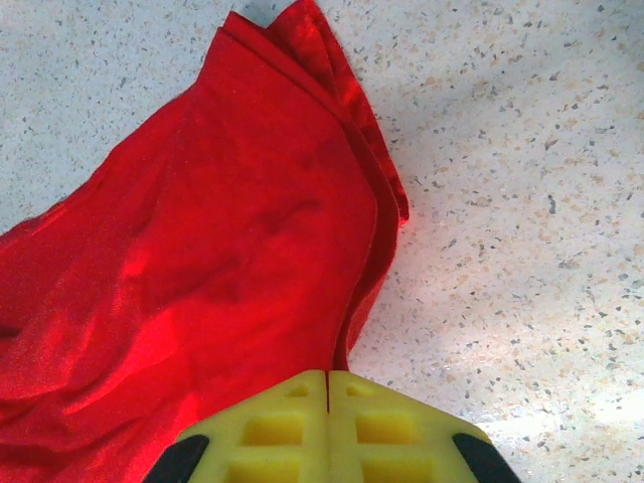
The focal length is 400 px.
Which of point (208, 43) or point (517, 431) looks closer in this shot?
point (517, 431)

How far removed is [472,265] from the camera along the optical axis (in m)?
0.17

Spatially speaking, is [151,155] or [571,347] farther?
[151,155]

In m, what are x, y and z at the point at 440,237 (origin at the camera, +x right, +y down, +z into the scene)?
(0.053, -0.003, 0.178)

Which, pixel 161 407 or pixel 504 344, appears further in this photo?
pixel 161 407

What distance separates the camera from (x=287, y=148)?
0.20 metres

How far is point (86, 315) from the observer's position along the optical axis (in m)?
0.27

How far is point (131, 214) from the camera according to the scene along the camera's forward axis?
247 mm

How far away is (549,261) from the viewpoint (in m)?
0.16

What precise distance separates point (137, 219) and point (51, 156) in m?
0.11

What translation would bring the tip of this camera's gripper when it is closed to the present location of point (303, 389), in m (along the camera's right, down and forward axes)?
(-0.006, -0.005, -0.012)

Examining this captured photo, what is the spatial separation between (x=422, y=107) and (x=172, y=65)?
15.1 centimetres

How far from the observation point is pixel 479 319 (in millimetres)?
175

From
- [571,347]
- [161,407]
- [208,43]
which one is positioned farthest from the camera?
[161,407]

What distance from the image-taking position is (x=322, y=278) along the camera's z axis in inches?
7.73

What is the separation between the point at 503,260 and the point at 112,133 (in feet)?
0.81

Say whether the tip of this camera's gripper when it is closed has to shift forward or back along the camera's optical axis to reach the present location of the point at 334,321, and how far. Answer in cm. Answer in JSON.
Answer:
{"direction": "forward", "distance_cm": 10.2}

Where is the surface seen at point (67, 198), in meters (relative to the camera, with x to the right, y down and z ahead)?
(-0.181, -0.033, 0.276)

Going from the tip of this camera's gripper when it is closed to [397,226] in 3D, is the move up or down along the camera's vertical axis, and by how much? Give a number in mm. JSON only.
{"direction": "up", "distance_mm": 43}

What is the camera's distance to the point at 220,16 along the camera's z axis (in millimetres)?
214

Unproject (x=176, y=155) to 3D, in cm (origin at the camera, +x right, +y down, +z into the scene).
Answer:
(-8.1, -5.0, 21.7)

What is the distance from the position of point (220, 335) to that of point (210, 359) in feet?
0.06

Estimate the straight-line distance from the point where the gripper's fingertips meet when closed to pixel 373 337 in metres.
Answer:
0.11

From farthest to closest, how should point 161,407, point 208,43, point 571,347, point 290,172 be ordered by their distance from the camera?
point 161,407, point 208,43, point 290,172, point 571,347

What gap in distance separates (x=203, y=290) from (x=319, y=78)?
0.13 m

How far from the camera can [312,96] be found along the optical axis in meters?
0.19

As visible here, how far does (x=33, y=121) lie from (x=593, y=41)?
349 millimetres
